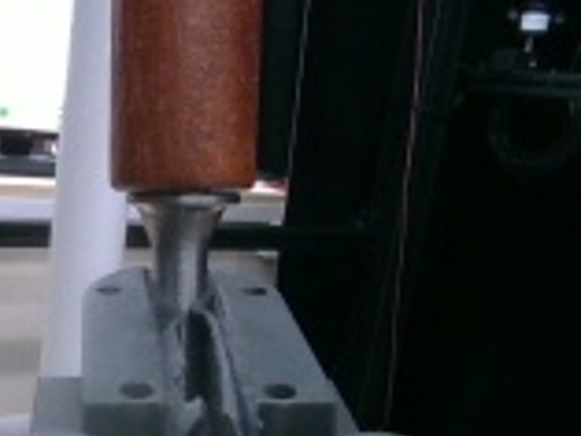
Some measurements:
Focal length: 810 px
> Find the distance between the point at <135, 16> and the camera.
About 104 millimetres from the camera.
> How do the point at <183, 253> and the point at <120, 201> compare, which is closer to the camera?
The point at <183, 253>, it seems.
> depth from camera for the handle seen at <190, 16>
It's 102 millimetres away.
> How much distance lies between the point at <183, 253> and the handle seen at <190, 16>, point to point?
Approximately 31 millimetres.
> At what distance from the camera does the point at <131, 389> appear?
Somewhere near 81 millimetres.
> What's the as-the-crow-flies distance from the point at <479, 79> to the point at <135, 16>?
approx 1411 millimetres
> Between the point at <553, 375> and the point at <27, 16>, how far is it?
1232 millimetres
> How far away from the viewer does the point at <553, 375> sit?
It's 1439 millimetres away.
